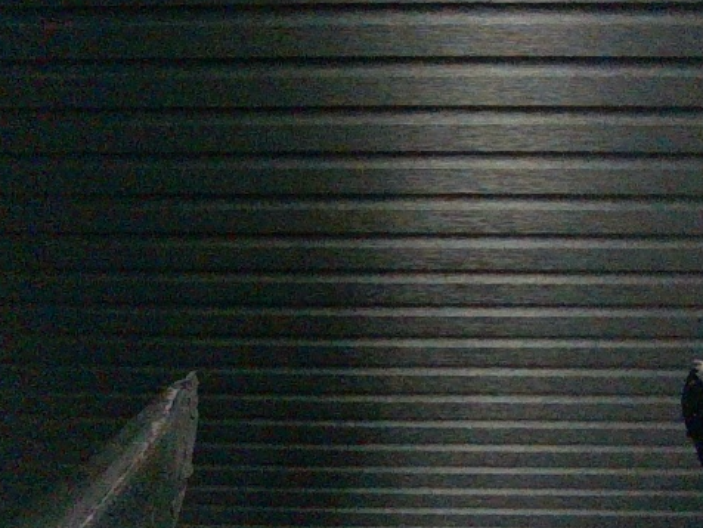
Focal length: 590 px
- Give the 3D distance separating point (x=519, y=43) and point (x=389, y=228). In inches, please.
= 4.3
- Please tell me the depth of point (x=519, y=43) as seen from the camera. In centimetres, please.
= 26.4
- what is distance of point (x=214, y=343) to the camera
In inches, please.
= 14.1
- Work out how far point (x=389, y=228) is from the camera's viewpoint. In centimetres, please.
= 31.3
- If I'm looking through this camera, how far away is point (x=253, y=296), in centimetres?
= 34.0
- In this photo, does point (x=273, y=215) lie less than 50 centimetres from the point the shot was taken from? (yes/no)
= yes
